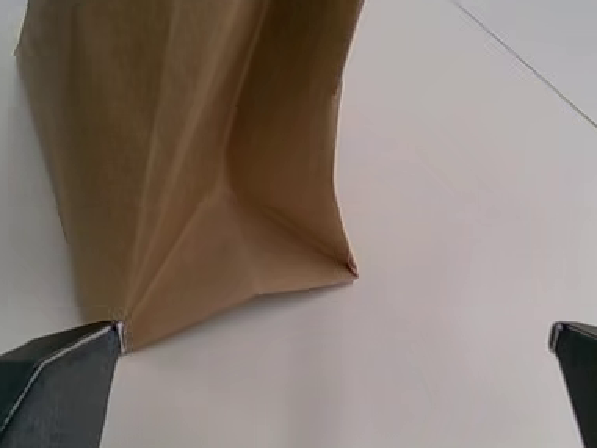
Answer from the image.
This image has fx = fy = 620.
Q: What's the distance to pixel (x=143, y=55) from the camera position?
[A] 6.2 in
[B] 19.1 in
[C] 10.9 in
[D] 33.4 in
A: A
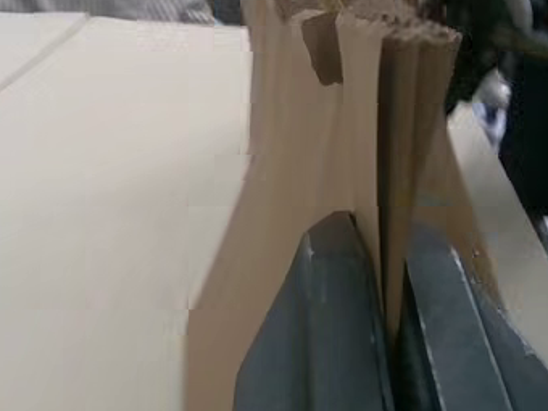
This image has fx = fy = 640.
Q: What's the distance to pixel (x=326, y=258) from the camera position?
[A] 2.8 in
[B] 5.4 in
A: A
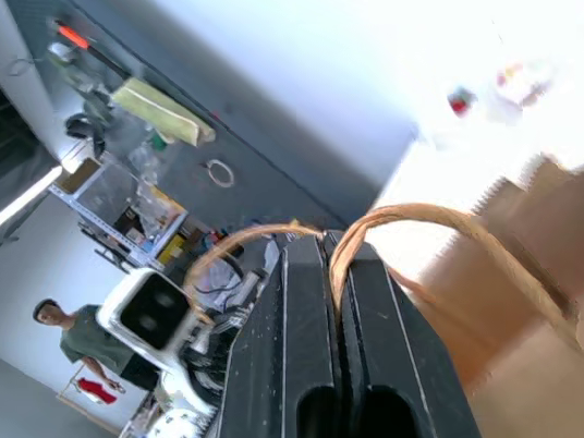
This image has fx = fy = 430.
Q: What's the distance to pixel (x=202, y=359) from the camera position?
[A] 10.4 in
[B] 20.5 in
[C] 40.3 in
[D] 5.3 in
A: A
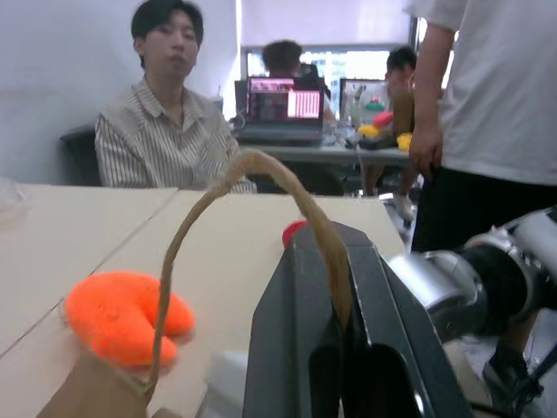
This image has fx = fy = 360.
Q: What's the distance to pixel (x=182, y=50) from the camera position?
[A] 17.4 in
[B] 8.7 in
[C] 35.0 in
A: C
